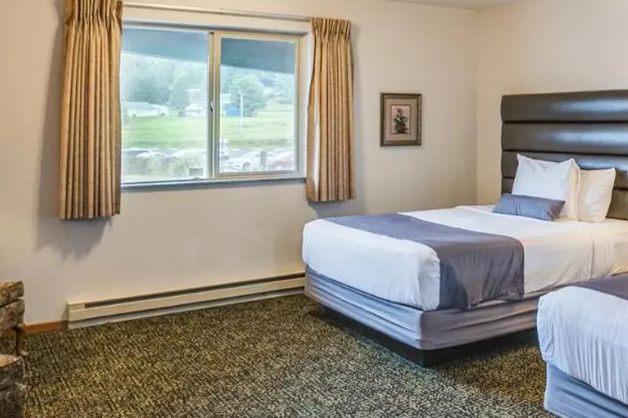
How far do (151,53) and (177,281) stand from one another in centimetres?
169

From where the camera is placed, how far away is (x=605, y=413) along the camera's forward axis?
9.13ft

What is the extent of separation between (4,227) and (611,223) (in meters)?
4.08

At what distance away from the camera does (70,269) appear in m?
5.40

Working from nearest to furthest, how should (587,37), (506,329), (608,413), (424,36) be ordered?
(608,413), (506,329), (587,37), (424,36)

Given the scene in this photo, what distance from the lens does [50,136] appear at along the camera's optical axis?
209 inches

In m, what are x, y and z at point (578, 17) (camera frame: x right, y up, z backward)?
(2.06, 1.50, -5.56)

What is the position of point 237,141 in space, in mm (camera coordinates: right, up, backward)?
(-576, 522, -6022)

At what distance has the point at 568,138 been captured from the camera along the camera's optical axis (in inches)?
217

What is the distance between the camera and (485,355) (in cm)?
437

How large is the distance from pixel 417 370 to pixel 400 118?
9.34ft

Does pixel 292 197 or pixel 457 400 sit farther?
pixel 292 197

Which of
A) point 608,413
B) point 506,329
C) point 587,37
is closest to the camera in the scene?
point 608,413

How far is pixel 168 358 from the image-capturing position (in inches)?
181

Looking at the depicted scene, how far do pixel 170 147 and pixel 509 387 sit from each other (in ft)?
10.6

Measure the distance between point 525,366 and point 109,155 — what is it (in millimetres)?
3087

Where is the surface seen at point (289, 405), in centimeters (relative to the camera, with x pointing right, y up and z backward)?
(-11, -99, -375)

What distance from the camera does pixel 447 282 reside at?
13.4 feet

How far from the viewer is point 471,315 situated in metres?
4.27

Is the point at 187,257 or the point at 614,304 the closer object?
the point at 614,304

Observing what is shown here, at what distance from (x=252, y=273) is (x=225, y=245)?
310 millimetres

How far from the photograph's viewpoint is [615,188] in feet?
16.9
